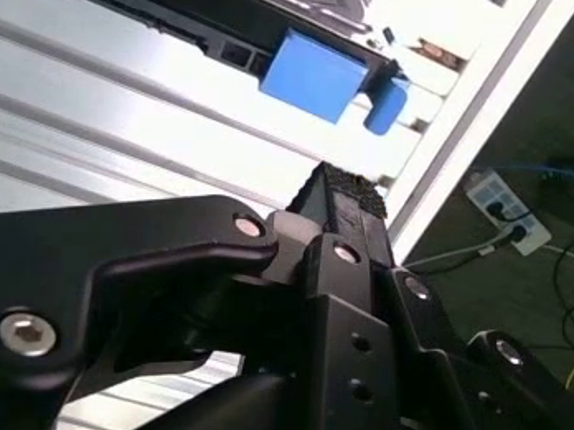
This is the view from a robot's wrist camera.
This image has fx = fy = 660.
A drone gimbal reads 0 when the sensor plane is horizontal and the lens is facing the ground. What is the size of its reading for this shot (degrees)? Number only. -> 33
